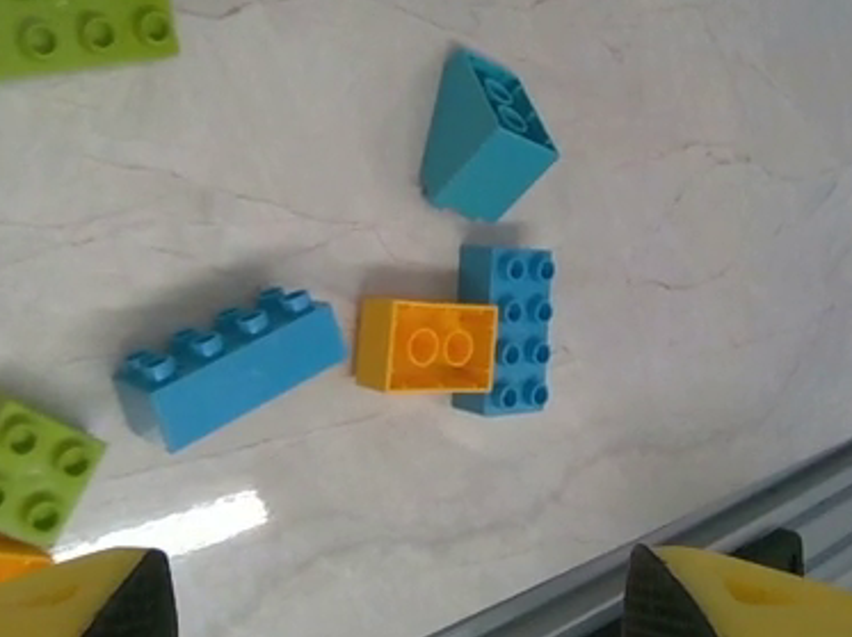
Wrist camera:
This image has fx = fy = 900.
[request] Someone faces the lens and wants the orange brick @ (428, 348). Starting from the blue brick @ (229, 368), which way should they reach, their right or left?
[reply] left
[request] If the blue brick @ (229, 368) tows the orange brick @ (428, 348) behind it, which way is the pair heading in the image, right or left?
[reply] left
